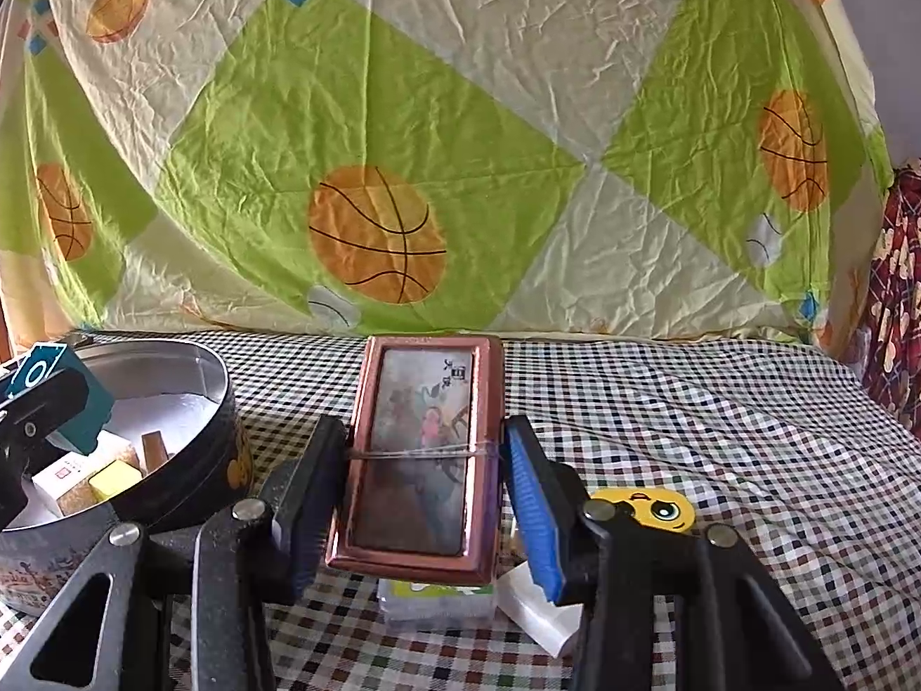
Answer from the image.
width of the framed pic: 3.9 cm
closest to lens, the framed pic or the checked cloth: The framed pic
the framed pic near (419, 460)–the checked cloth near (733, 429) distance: 33.2 cm
